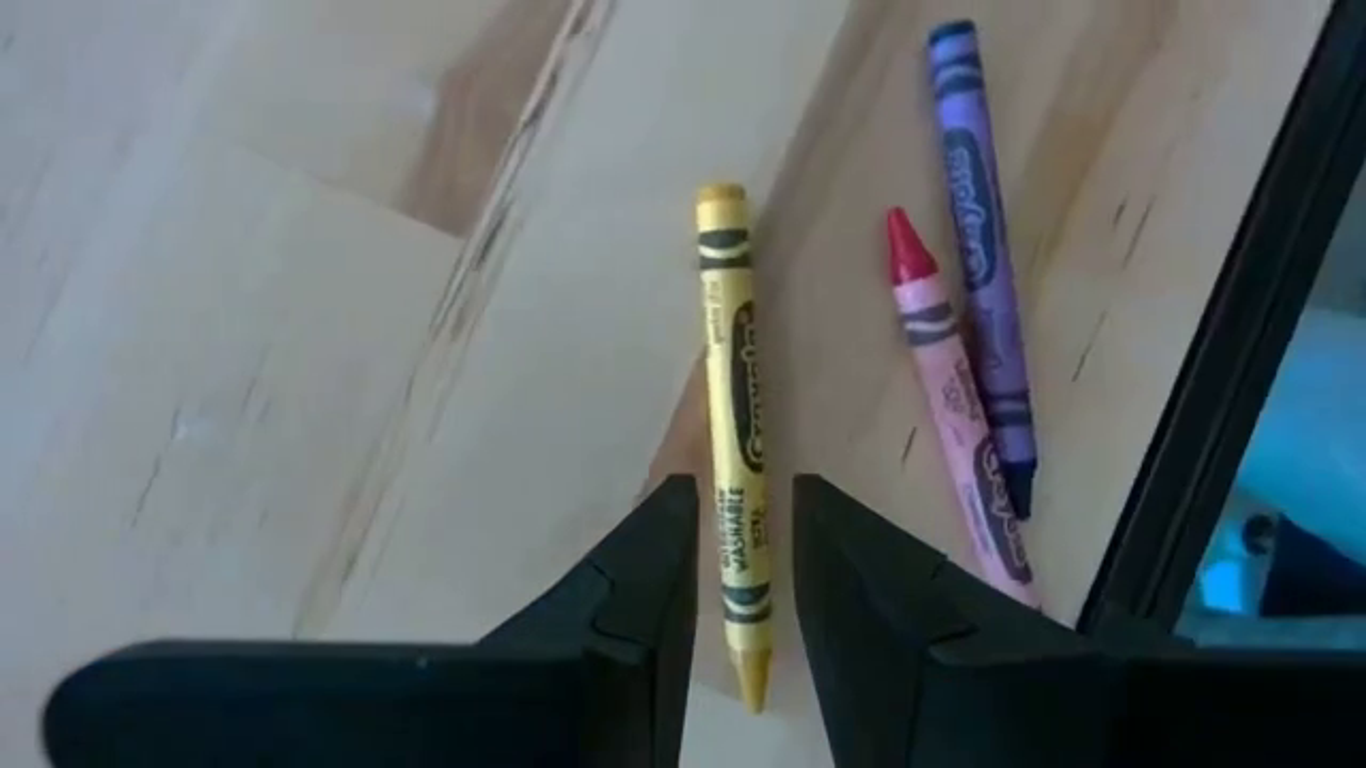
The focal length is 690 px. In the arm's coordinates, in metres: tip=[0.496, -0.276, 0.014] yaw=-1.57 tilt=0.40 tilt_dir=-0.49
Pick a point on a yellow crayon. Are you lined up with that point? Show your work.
Yellow crayon: pixel (731, 406)
Where the gripper would land: (742, 505)
Error right in the image ≈ -0.002 m
Error up in the image ≈ 0.017 m
Image right, in the arm's axes = (cos(yaw), sin(yaw)) = (cos(-1.57), sin(-1.57)) = (0.001, -1.000)
Image up, in the arm's axes = (-sin(yaw), cos(yaw)) = (1.000, 0.001)
Move = error right × image right + error up × image up = -0.002 × (0.001, -1.000) + 0.017 × (1.000, 0.001) = (0.017, 0.002) m
Target = tip + move = (0.496, -0.276) + (0.017, 0.002) = (0.513, -0.274) m
Length of the move = √(0.017² + 0.002²) = 0.017 m
Lined up (within 0.02 m)? 0.017 < 0.02, so yes
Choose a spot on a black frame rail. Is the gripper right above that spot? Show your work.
Black frame rail: pixel (1217, 363)
Where the gripper would land: (742, 505)
Error right in the image ≈ 0.105 m
Error up in the image ≈ 0.025 m
Image right, in the arm's axes = (cos(yaw), sin(yaw)) = (cos(-1.57), sin(-1.57)) = (0.001, -1.000)
Image up, in the arm's axes = (-sin(yaw), cos(yaw)) = (1.000, 0.001)
Move = error right × image right + error up × image up = 0.105 × (0.001, -1.000) + 0.025 × (1.000, 0.001) = (0.025, -0.105) m
Target = tip + move = (0.496, -0.276) + (0.025, -0.105) = (0.521, -0.381) m
Length of the move = √(0.025² + (-0.105)²) = 0.108 m
Lined up (within 0.02 m)? 0.108 ≥ 0.02, so no
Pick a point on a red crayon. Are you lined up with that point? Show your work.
Red crayon: pixel (940, 372)
Where the gripper would land: (742, 505)
Error right in the image ≈ 0.039 m
Error up in the image ≈ 0.023 m
Image right, in the arm's axes = (cos(yaw), sin(yaw)) = (cos(-1.57), sin(-1.57)) = (0.001, -1.000)
Image up, in the arm's axes = (-sin(yaw), cos(yaw)) = (1.000, 0.001)
Move = error right × image right + error up × image up = 0.039 × (0.001, -1.000) + 0.023 × (1.000, 0.001) = (0.023, -0.039) m
Target = tip + move = (0.496, -0.276) + (0.023, -0.039) = (0.519, -0.315) m
Length of the move = √(0.023² + (-0.039)²) = 0.045 m
Lined up (within 0.02 m)? 0.045 ≥ 0.02, so no
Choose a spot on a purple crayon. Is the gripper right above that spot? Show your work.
Purple crayon: pixel (980, 237)
Where the gripper would land: (742, 505)
Error right in the image ≈ 0.046 m
Error up in the image ≈ 0.047 m
Image right, in the arm's axes = (cos(yaw), sin(yaw)) = (cos(-1.57), sin(-1.57)) = (0.001, -1.000)
Image up, in the arm's axes = (-sin(yaw), cos(yaw)) = (1.000, 0.001)
Move = error right × image right + error up × image up = 0.046 × (0.001, -1.000) + 0.047 × (1.000, 0.001) = (0.047, -0.046) m
Target = tip + move = (0.496, -0.276) + (0.047, -0.046) = (0.543, -0.322) m
Length of the move = √(0.047² + (-0.046)²) = 0.066 m
Lined up (within 0.02 m)? 0.066 ≥ 0.02, so no
